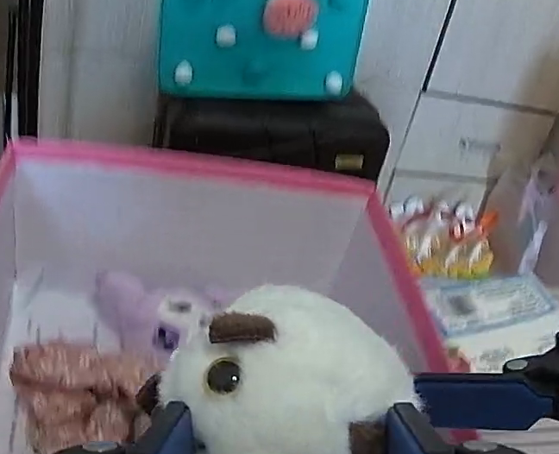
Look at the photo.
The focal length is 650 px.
Input: Range to the point at (394, 197)?
Output: 1303 mm
Input: Please compute the straight-line distance between the point at (540, 428) and the point at (450, 127).
Output: 922 mm
Input: Is it the case that the point at (71, 238) lies farther from the camera than the point at (450, 127)? Reply YES or NO.
Output: NO
Input: Between the point at (373, 8) and the point at (540, 428), which is at greater depth?
Output: The point at (373, 8)
Input: Give me the range from the camera to the point at (469, 70).
Output: 1148 mm
Input: If I'm looking through this camera, how far away is the point at (522, 2)?
Output: 1073 mm
Input: Calculate the distance from the point at (71, 238) to the point at (373, 8).
Output: 840 mm
